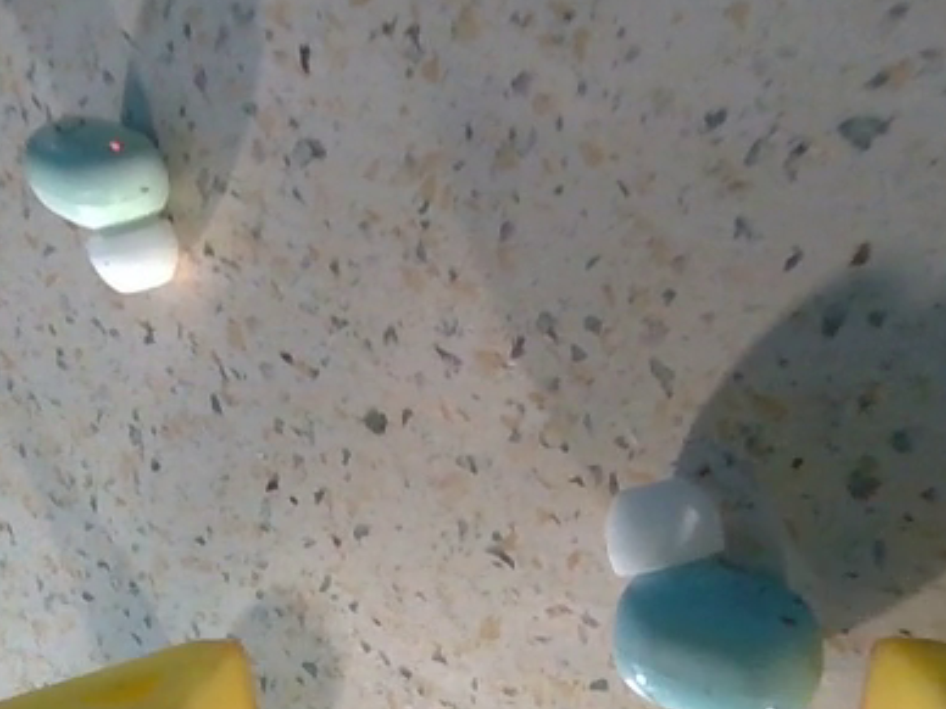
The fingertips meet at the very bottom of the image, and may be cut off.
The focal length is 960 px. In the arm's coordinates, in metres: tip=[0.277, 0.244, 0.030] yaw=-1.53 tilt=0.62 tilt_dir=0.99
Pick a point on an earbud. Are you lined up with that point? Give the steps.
Earbud: pixel (715, 641)
Where the gripper would land if it went straight down: (608, 646)
Error right in the image ≈ 0.012 m
Error up in the image ≈ 0.004 m
Image right, in the arm's axes = (cos(yaw), sin(yaw)) = (cos(-1.53), sin(-1.53)) = (0.041, -0.999)
Image up, in the arm's axes = (-sin(yaw), cos(yaw)) = (0.999, 0.041)
Move = error right × image right + error up × image up = 0.012 × (0.041, -0.999) + 0.004 × (0.999, 0.041) = (0.004, -0.012) m
Target = tip + move = (0.277, 0.244) + (0.004, -0.012) = (0.281, 0.232) m
Length of the move = √(0.004² + (-0.012)²) = 0.013 m
Lined up (within 0.02 m)? 0.013 < 0.02, so yes
